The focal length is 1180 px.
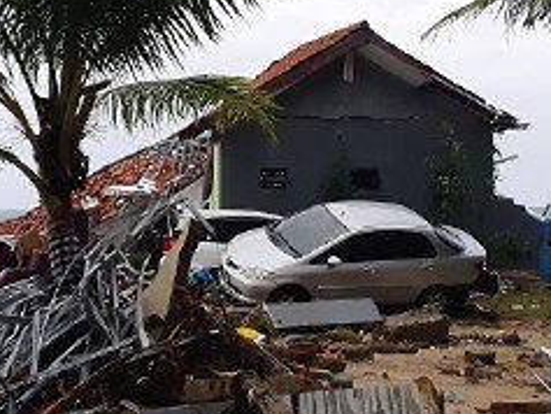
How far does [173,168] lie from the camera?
22.8 meters

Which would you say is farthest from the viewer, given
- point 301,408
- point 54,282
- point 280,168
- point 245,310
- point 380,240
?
point 280,168

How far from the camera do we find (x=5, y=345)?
7.58m

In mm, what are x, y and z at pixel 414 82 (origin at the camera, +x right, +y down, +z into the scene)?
(2648, -2365, 22446)

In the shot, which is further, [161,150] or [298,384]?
[161,150]

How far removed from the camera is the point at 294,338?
482 inches

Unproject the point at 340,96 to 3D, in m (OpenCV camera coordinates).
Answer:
(1.21, -2.05, 21.93)

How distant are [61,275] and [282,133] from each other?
1304 cm

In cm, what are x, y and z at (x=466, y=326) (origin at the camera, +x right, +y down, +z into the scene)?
(243, 153, 1510)

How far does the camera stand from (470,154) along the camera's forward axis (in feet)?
74.7

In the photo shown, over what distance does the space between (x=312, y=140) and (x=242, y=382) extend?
15.1 metres

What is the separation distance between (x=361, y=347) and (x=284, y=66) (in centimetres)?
1119

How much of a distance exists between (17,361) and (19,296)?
1118mm

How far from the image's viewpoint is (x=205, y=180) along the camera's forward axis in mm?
21649

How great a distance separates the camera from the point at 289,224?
54.2ft

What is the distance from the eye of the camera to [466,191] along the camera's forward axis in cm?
2220

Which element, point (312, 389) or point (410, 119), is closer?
point (312, 389)

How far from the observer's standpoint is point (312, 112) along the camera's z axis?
2172 centimetres

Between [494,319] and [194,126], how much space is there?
8.13 m

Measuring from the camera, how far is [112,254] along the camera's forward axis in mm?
8314

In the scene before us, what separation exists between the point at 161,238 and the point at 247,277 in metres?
5.12

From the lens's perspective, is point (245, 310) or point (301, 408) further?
point (245, 310)

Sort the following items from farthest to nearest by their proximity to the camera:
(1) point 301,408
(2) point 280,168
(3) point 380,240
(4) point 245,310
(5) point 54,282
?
(2) point 280,168 → (3) point 380,240 → (4) point 245,310 → (5) point 54,282 → (1) point 301,408
